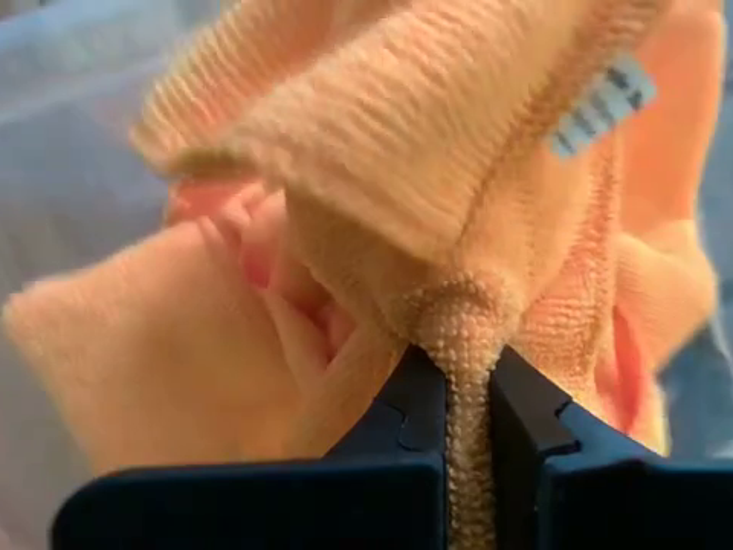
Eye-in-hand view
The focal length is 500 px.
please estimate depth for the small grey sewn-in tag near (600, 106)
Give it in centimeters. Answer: 10.8 centimeters
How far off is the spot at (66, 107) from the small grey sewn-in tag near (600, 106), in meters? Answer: 0.219 meters
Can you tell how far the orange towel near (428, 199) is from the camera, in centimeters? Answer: 9.8 centimeters
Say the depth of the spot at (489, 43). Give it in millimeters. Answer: 98 millimeters
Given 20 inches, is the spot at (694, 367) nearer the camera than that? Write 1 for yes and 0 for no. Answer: 1
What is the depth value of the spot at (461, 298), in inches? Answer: 3.8 inches
